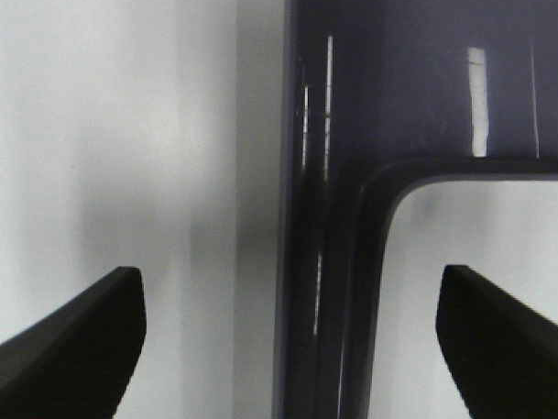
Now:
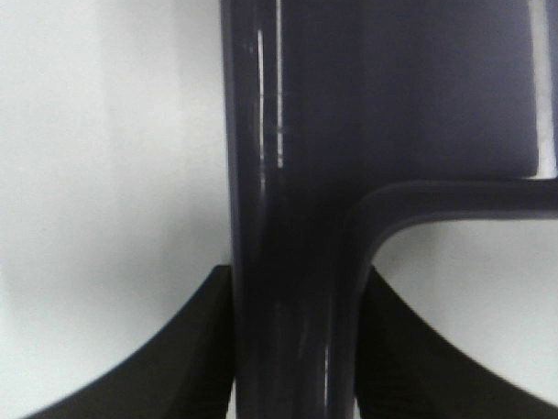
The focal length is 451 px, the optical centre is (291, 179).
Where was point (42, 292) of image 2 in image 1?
[41, 232]
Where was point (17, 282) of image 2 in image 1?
[19, 221]
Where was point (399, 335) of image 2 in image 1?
on the gripper
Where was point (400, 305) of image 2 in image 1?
on the gripper
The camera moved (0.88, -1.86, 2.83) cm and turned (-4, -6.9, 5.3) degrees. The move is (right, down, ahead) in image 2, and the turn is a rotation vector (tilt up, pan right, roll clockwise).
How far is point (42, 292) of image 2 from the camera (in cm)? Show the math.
Match in image 1: (41, 232)
Lens distortion: small
With the camera's turn undone = (41, 232) rotated by (4, 6.9, -5.3) degrees = (113, 217)
Disparity in y = 217 - 292 = -75 px
Pixels from centre = 217 - 179 = 38 px
Depth = (focal length × move down - pixels from centre × move ahead) / disparity = (451 × (-1.86) - 38 × 2.83) / (-75) = (-838.86 - 107.54) / (-75) = -946.4 / (-75) = 12.6 cm
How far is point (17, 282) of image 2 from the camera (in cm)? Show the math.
Match in image 1: (19, 221)
Lens distortion: small
With the camera's turn undone = (19, 221) rotated by (4, 6.9, -5.3) degrees = (93, 209)
Disparity in x = 93 - 17 = 76 px
Pixels from centre = 93 - 291 = -198 px
Depth = (focal length × move right - pixels from centre × move ahead) / disparity = (451 × 0.88 - (-198) × 2.83) / 76 = (396.88 - (-560.34)) / 76 = 957.22 / 76 = 12.6 cm
